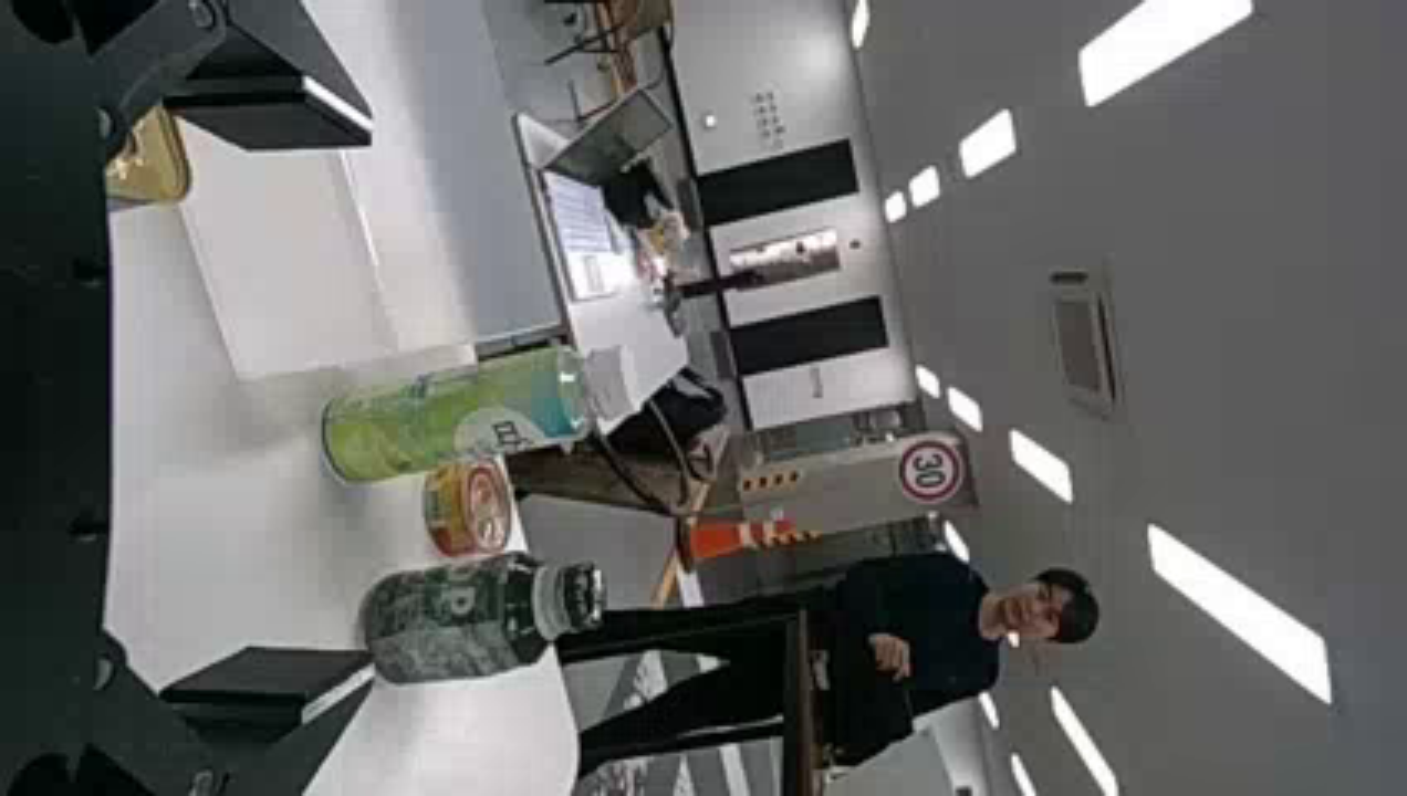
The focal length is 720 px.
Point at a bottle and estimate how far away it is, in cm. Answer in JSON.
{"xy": [462, 621], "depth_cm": 40.2}
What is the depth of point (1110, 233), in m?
3.62
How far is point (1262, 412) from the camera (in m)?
2.73
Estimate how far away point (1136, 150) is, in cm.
323.2
